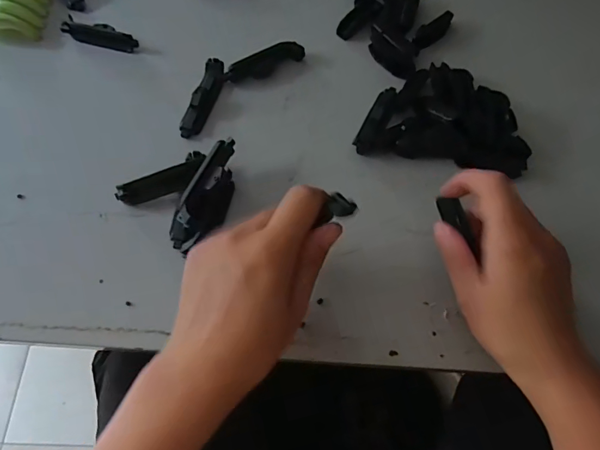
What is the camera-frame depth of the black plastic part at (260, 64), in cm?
37.6
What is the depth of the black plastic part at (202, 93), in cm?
36.6
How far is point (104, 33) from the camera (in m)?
0.382
